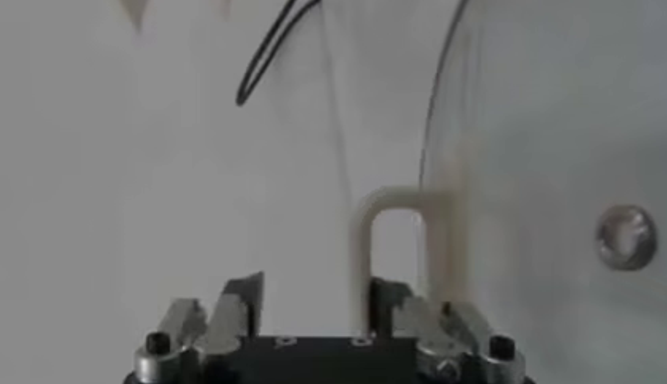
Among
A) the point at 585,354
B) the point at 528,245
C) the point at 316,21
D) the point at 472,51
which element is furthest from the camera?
the point at 316,21

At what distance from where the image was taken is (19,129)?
1.776ft

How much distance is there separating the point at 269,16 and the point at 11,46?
29.5 cm

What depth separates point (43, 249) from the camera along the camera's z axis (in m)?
0.542

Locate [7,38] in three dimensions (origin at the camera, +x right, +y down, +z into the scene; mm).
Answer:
(-363, -170, 541)

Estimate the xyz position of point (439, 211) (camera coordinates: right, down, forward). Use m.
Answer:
(0.049, 0.009, 0.251)

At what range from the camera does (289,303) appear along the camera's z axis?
598 mm

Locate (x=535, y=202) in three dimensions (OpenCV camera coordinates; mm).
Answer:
(88, 4, 236)

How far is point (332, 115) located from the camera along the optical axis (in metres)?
0.625

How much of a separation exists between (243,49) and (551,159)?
1.518ft

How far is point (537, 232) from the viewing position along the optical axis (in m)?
0.240

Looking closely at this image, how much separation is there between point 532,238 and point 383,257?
27.8 centimetres

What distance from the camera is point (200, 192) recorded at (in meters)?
0.587

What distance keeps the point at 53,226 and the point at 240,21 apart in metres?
0.317

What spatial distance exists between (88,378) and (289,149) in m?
0.332

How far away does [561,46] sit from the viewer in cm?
20.3

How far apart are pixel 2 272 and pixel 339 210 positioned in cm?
37.5

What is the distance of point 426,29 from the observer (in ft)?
1.131

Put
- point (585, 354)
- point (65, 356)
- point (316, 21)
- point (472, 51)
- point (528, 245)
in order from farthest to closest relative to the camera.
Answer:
point (316, 21), point (65, 356), point (472, 51), point (528, 245), point (585, 354)

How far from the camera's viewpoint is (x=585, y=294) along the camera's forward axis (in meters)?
0.212

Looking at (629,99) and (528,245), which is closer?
(629,99)

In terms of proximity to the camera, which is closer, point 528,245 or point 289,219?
point 528,245

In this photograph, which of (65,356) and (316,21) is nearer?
(65,356)
